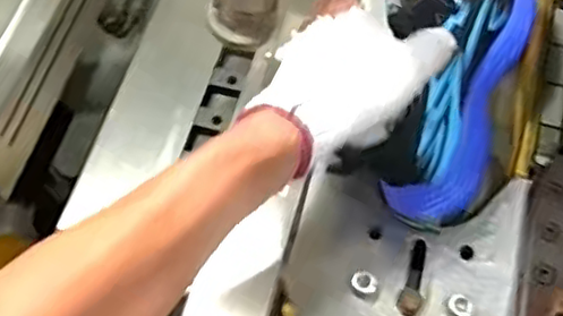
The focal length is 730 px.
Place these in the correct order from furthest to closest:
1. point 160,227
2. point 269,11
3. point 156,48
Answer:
point 156,48, point 269,11, point 160,227

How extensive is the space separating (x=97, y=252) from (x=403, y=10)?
241 mm

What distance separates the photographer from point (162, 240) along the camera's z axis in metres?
0.381

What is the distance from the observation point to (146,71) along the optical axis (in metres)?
0.615

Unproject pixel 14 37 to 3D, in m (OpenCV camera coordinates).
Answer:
(-0.186, -0.084, 0.503)

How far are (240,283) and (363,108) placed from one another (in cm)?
16.5

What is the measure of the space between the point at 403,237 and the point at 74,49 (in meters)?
0.291

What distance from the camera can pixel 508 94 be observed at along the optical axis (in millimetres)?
658

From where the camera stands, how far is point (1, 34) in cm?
50.5

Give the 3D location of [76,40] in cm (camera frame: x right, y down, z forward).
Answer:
(-16.2, -9.3, 57.0)

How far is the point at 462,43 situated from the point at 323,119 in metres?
0.150

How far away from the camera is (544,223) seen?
19.73 inches

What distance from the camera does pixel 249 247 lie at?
20.11 inches

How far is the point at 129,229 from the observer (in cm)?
37.5

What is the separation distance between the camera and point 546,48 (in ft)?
2.005

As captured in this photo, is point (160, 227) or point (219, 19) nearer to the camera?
point (160, 227)

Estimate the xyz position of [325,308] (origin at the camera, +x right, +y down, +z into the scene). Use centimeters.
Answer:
(3.0, 10.2, 50.6)

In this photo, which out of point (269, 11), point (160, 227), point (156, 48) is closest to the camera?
point (160, 227)

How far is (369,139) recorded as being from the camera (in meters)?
0.459

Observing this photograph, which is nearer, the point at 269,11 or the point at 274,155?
the point at 274,155

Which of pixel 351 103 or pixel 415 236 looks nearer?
pixel 351 103

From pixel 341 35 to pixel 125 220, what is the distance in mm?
158
